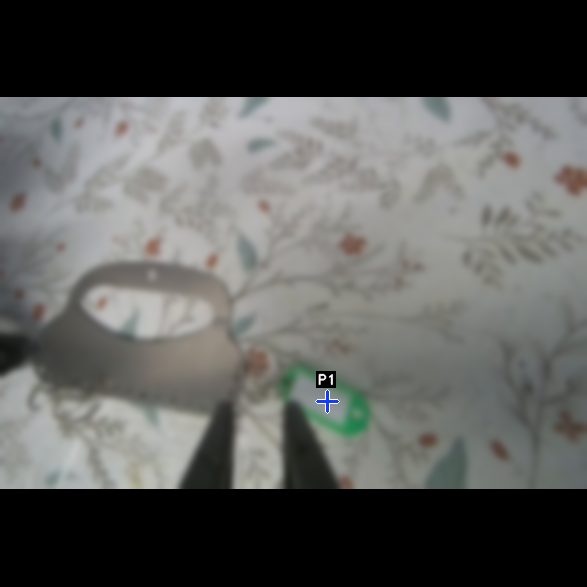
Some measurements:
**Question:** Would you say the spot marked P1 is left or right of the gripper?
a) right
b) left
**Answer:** a

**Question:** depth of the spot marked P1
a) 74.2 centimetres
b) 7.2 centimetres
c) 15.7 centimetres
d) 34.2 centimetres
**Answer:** c

